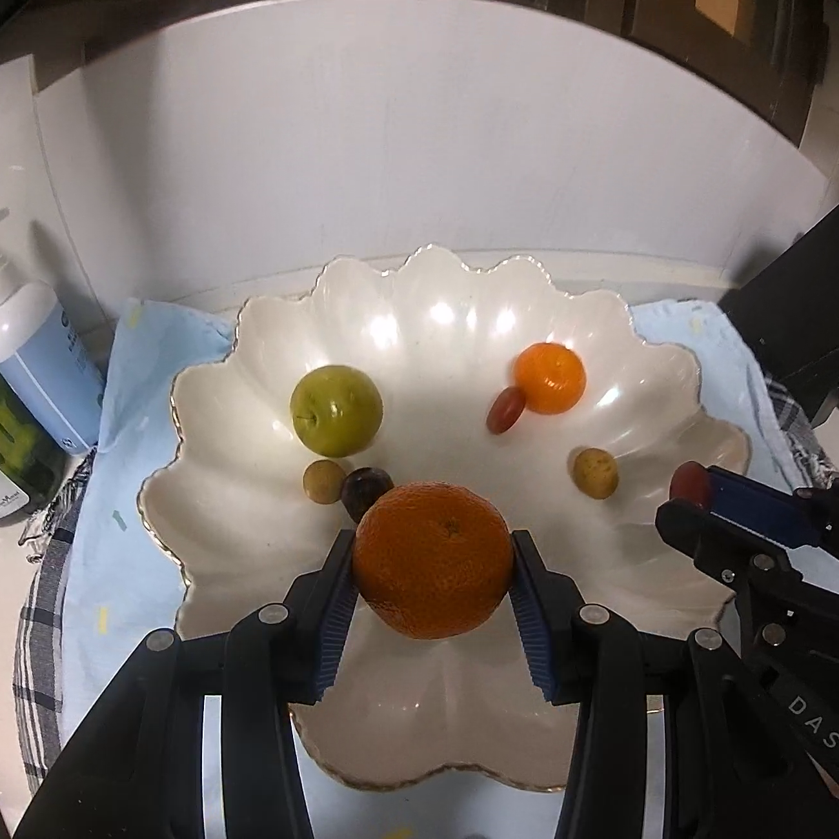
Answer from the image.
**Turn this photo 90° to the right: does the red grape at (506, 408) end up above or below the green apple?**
Below

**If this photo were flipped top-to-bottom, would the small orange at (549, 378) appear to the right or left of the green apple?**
Right

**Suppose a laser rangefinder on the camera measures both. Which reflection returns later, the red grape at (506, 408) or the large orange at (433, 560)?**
The red grape

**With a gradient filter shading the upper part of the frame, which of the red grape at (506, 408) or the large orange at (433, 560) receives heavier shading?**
The red grape

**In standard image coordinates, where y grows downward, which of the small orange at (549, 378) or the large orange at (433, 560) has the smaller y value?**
The small orange

